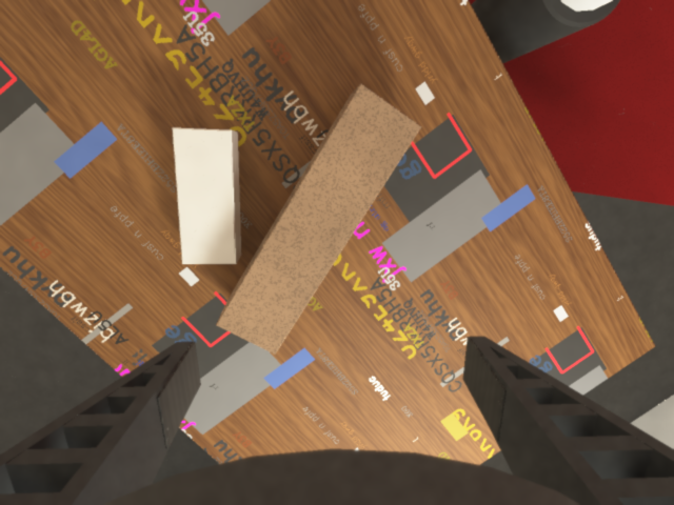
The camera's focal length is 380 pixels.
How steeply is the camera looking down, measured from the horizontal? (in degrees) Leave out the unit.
74

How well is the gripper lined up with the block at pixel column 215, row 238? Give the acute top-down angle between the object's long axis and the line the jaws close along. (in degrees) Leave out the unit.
87

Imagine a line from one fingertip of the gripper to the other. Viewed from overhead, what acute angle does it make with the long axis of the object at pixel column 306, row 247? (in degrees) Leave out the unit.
57

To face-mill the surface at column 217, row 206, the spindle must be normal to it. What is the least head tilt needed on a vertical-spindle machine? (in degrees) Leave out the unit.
0

